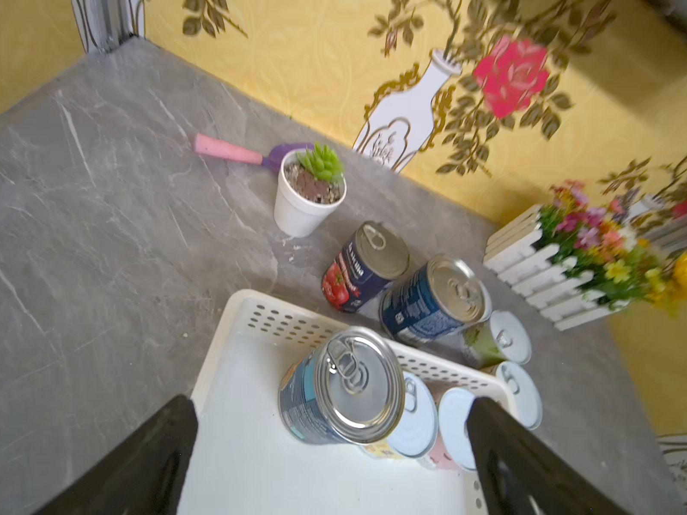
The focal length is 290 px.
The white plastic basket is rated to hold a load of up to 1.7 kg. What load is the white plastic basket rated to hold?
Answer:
Up to 1.7 kg
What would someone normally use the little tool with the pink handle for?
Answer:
Digging or scooping soil
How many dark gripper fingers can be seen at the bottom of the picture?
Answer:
Two
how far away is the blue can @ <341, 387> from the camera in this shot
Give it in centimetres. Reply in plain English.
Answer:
The depth is 23.7 centimeters.
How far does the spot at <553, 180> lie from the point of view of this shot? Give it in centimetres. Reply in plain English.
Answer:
Somewhere near 64.0 centimeters.
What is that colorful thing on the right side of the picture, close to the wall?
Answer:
It is a bunch of artificial-looking flowers in a white picket-fence planter.
